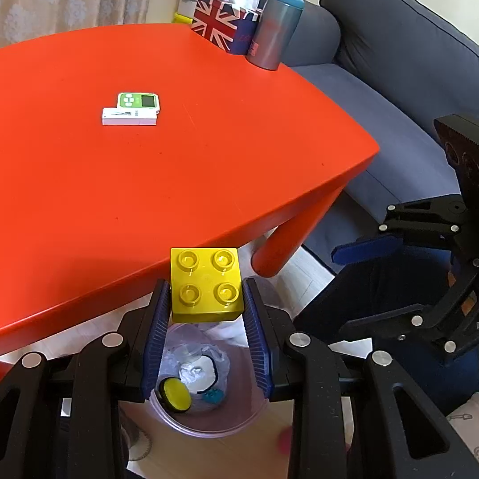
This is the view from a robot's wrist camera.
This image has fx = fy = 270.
[request] Farther one, the grey tumbler at pixel column 283, row 8 or the yellow toy brick at pixel column 206, row 292?
[reply] The grey tumbler
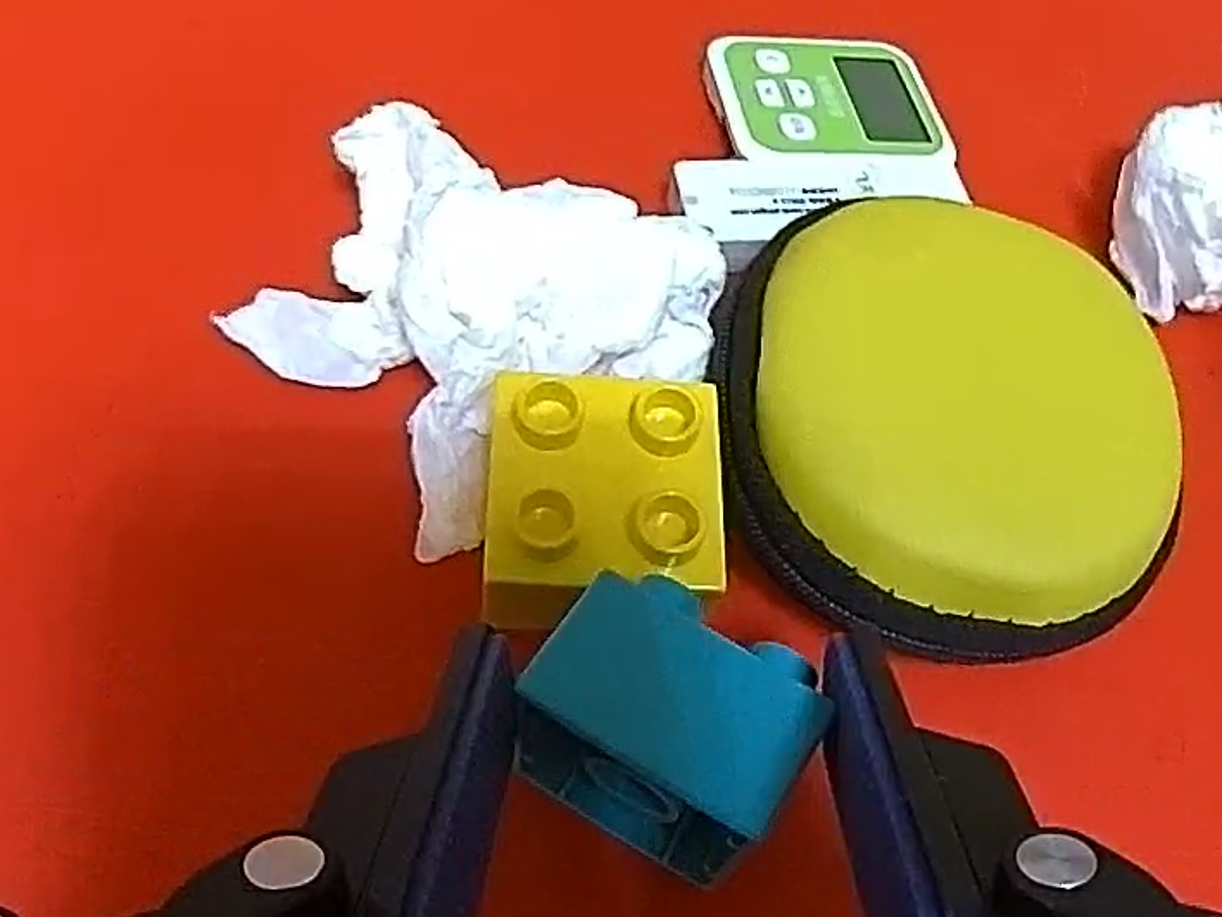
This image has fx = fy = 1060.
[request] Farther one, the teal toy brick at pixel column 672, row 731 or the yellow brick at pixel column 604, row 474?
[reply] The yellow brick
